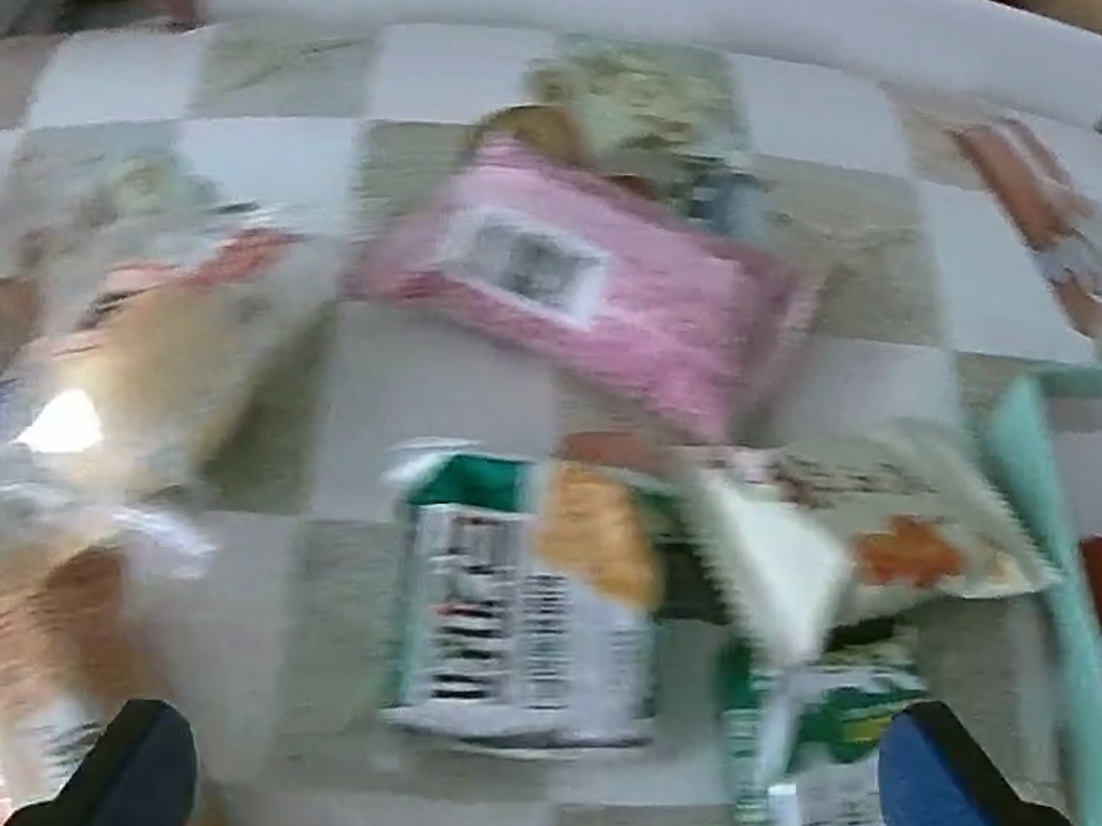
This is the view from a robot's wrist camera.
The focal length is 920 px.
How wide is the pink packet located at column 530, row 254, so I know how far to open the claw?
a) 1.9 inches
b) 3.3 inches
a
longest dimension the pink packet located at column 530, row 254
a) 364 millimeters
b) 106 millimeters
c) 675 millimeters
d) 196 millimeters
b
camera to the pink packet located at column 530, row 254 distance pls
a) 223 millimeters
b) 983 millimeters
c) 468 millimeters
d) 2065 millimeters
a
